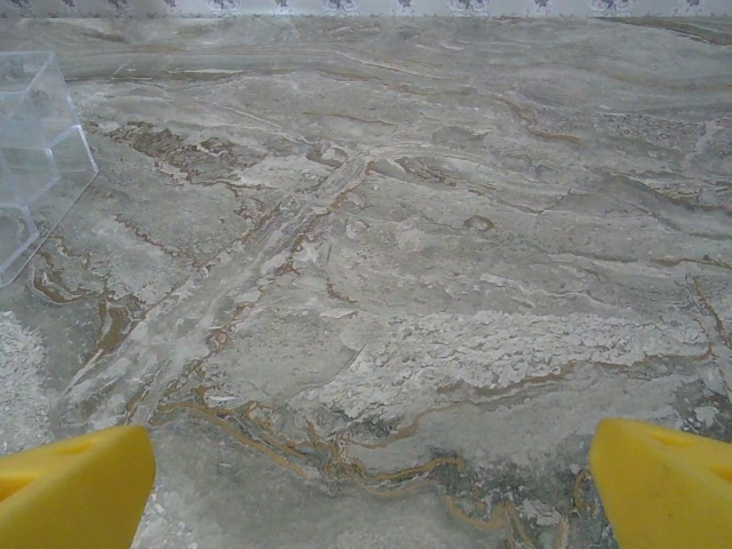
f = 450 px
Q: Between pixel <541, 423> and pixel <264, 219>, what's closest to the camera?
[a] pixel <541, 423> [b] pixel <264, 219>
A: a
Q: Work out which of pixel <190, 23> and pixel <700, 157> is closer to the camera.
[a] pixel <190, 23> [b] pixel <700, 157>
A: b
Q: what is distance of pixel <370, 211> to the camera
[a] 237 mm [b] 503 mm
A: a
